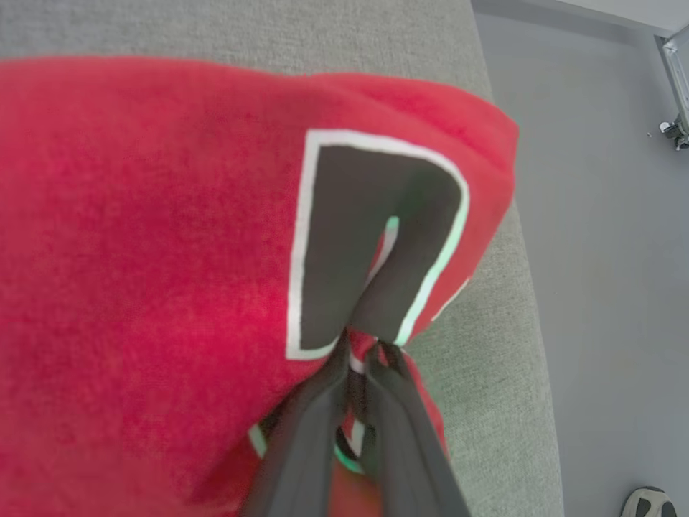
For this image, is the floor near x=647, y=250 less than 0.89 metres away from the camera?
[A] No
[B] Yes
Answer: [B]
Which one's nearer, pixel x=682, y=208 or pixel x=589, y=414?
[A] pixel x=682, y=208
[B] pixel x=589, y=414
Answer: [B]
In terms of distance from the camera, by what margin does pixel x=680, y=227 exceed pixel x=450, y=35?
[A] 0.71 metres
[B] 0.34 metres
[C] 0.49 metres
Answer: [B]
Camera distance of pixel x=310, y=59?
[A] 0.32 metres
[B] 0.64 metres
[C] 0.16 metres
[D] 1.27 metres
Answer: [C]
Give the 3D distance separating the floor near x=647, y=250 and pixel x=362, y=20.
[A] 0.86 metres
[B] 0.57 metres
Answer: [B]
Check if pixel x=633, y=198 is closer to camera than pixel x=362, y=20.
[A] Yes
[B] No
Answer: [B]
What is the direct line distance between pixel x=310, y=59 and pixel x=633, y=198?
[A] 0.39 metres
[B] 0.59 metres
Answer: [B]
